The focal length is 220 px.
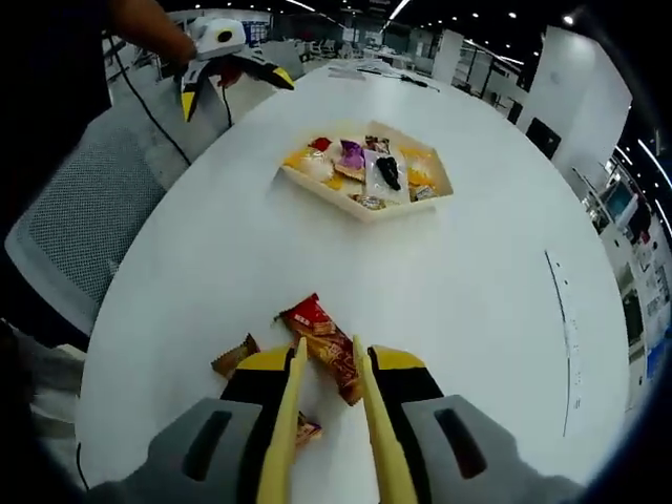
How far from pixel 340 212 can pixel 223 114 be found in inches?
13.43

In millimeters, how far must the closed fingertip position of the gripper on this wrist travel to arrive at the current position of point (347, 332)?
32

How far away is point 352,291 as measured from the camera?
0.180 metres

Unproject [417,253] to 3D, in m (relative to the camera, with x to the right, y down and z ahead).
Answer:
(0.083, 0.001, 0.208)

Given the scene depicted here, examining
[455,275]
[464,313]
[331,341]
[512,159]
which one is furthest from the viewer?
[512,159]

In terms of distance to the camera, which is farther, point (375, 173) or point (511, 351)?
point (375, 173)

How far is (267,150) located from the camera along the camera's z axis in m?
0.293

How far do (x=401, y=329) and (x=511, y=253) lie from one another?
200 millimetres

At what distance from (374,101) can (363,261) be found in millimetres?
511

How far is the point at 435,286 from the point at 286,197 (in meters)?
0.179

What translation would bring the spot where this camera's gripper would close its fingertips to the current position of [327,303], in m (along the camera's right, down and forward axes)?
(-0.016, -0.015, 0.044)

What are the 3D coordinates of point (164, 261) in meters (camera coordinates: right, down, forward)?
(-0.170, 0.009, 0.176)

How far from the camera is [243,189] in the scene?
0.240m

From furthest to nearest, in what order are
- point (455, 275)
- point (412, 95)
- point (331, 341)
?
point (412, 95), point (455, 275), point (331, 341)

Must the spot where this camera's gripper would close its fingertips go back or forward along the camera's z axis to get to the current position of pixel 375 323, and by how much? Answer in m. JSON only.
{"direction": "forward", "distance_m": 0.037}

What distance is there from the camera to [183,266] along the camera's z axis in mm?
177

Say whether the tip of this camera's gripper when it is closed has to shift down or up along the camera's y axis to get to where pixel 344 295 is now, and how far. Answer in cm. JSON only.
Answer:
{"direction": "up", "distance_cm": 2.1}

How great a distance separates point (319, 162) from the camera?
0.229m

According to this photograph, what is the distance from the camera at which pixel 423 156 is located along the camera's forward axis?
0.888ft

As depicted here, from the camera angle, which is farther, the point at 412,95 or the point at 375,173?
the point at 412,95

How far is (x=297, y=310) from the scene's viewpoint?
15.3 cm

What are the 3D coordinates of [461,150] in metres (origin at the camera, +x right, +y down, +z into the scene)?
(0.270, -0.214, 0.372)

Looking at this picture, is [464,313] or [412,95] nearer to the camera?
[464,313]

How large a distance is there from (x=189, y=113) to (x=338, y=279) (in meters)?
0.301

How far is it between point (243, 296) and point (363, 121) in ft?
1.281

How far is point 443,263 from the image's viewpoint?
204mm

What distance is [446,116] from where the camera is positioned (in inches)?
20.47
